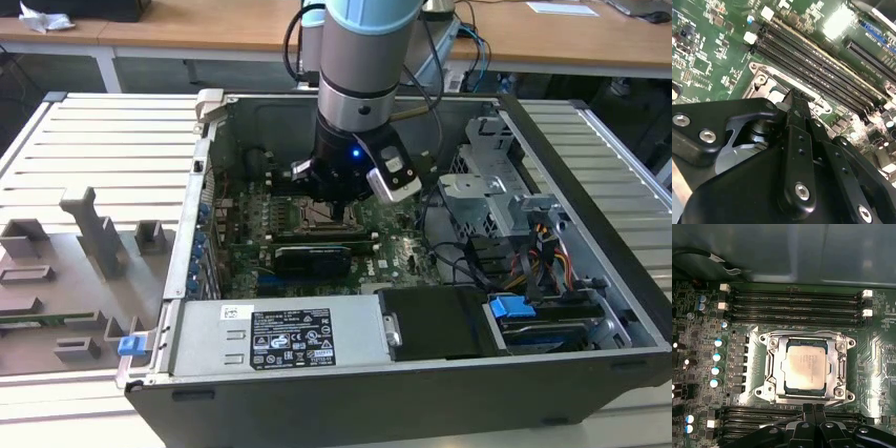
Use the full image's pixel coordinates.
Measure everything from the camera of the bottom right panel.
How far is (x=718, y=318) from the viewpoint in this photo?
201mm

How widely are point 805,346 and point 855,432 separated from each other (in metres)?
0.105

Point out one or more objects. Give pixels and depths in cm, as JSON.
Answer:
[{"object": "cpu cover", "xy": [807, 367], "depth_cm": 19.5}]

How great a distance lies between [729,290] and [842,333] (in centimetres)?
12.6

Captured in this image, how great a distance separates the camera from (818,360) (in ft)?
0.639

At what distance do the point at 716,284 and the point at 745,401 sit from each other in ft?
0.431

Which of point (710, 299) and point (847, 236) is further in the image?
point (710, 299)

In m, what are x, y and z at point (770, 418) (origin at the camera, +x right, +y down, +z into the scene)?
(-0.013, 0.083, 0.198)

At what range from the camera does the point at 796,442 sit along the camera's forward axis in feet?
0.301

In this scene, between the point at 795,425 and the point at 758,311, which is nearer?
the point at 795,425

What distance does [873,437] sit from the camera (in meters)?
0.097

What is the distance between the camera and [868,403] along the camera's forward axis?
7.56 inches

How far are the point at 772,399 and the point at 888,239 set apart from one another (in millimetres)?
172

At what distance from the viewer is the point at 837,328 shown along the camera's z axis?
8.08 inches

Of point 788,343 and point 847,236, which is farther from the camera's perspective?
point 788,343

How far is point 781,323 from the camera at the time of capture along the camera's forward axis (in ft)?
0.691

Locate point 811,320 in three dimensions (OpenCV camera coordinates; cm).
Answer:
(2.9, -1.7, 20.8)

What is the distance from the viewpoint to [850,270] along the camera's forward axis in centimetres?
18.2
